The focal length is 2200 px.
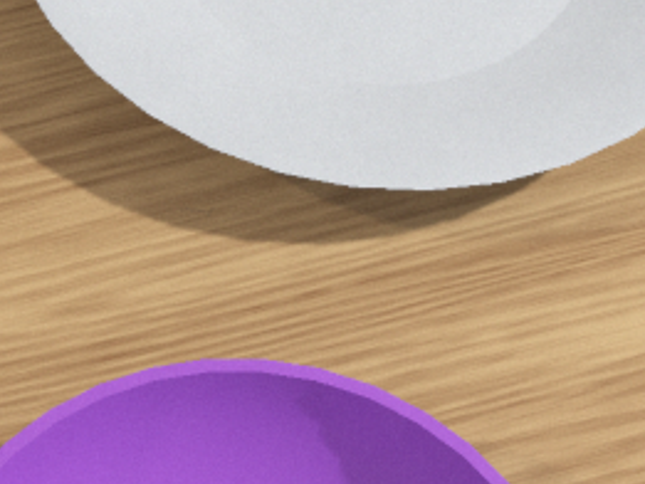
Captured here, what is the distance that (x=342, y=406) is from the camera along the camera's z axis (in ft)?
1.489

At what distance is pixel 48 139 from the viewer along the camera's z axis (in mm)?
513

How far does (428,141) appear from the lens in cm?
50.3

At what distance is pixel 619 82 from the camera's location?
513 millimetres

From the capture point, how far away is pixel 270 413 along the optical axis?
45.8cm

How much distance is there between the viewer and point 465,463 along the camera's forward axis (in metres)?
0.446

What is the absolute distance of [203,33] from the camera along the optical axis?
52.3cm
